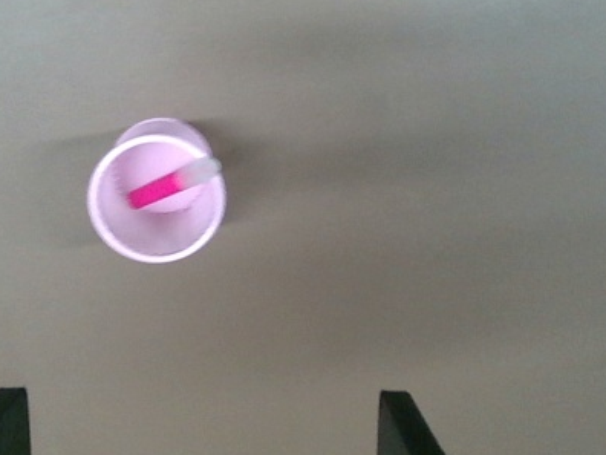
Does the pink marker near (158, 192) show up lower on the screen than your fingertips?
no
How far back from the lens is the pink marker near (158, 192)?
44.3cm
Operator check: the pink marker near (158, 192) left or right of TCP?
left
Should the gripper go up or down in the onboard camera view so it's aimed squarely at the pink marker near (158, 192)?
up
